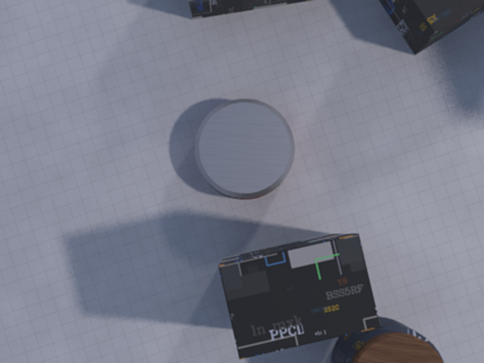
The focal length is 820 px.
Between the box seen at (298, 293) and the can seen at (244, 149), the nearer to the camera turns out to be the box.
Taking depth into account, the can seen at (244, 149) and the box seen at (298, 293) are 178 mm apart.
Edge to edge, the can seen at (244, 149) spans 84 mm.
